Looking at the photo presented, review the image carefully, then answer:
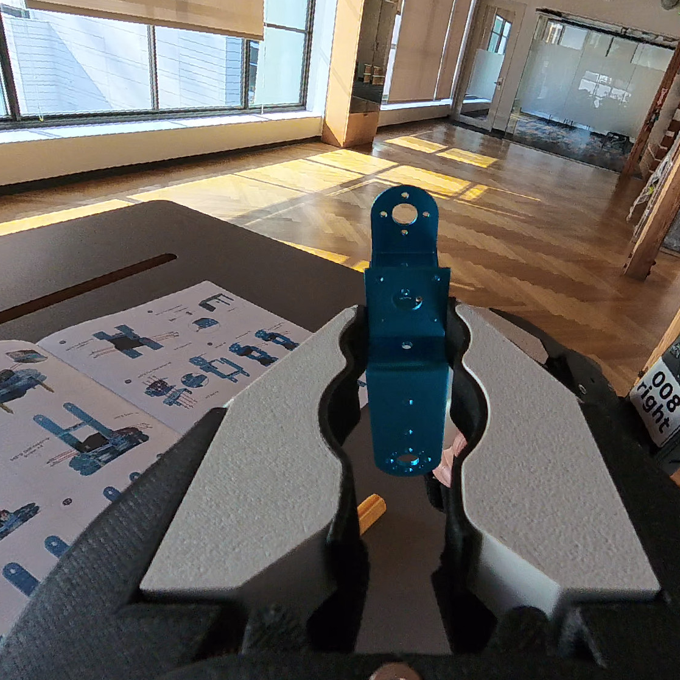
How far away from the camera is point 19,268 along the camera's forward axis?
63.3cm

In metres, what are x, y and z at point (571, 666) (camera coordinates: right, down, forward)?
(0.025, 0.035, 0.048)

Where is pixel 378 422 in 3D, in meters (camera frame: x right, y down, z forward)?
(0.015, 0.028, 0.161)

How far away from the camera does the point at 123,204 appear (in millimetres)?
3724

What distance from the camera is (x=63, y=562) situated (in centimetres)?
7.3

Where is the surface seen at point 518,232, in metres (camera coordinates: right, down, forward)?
(1.825, -1.048, 4.654)

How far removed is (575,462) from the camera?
7.6cm

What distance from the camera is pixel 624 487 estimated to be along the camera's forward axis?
0.231ft

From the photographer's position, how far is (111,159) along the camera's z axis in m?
4.089

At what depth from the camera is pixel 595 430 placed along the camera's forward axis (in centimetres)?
8.1

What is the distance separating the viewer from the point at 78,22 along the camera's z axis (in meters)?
3.854

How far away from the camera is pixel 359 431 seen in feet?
1.515
